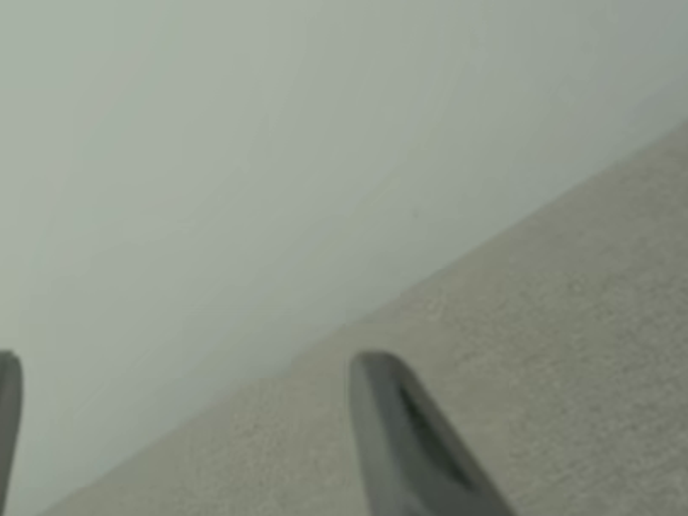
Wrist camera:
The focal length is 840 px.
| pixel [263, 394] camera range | 18.9 inches |
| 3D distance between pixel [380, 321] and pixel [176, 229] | 8.9 inches |
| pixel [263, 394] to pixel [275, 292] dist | 7.1 inches |
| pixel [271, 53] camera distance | 22.6 inches |
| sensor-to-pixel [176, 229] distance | 24.7 inches |
